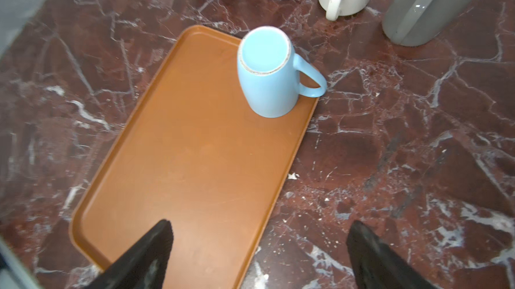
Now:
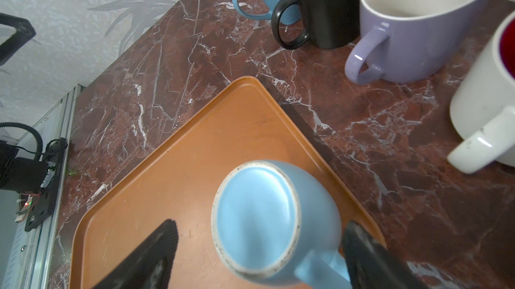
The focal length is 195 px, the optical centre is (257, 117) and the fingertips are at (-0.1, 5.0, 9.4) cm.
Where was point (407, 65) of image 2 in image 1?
out of view
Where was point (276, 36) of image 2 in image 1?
out of view
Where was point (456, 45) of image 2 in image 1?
out of view
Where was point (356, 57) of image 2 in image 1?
out of view
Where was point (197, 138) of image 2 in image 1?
[169, 89]
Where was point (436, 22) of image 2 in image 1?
out of view
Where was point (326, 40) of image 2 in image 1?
out of view
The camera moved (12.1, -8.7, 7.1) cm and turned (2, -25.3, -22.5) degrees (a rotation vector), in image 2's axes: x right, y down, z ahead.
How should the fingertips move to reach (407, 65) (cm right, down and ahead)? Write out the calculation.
Same point in image 1: out of view, so can't triangulate
Depth by eye ≈ 17.8 cm
Right of the camera ≈ 13.8 cm
Down from the camera ≈ -4.5 cm
Offset = (right, down, depth) - fingertips = (13.8, -4.5, 17.8) - (-0.1, 5.0, 9.4) = (13.9, -9.5, 8.4) cm
Between the fingers? no
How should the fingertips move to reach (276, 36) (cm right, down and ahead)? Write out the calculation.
Same point in image 1: out of view, so can't triangulate
Depth by eye ≈ 24.9 cm
Right of the camera ≈ 2.5 cm
Down from the camera ≈ -9.7 cm
Offset = (right, down, depth) - fingertips = (2.5, -9.7, 24.9) - (-0.1, 5.0, 9.4) = (2.6, -14.7, 15.5) cm
Between the fingers? no
